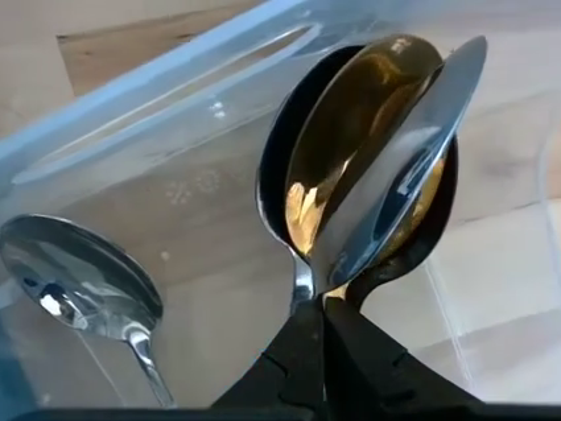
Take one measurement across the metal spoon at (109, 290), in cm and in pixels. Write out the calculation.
True size ≈ 2.6 cm
Opposite edges: (78, 329), (134, 260)
Size in the image = √((134 − 78)² + (329 − 260)²) = 89 px
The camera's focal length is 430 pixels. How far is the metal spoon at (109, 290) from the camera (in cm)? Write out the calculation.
Depth = focal length × true size ÷ size in the image = 430 × 2.6 ÷ 89 = 12.6 cm
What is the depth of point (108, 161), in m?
0.131
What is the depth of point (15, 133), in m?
0.125
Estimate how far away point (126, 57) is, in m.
0.125
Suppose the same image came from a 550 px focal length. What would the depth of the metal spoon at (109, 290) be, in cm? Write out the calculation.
Depth = focal length × true size ÷ size in the image = 550 × 2.6 ÷ 89 = 16.1 cm
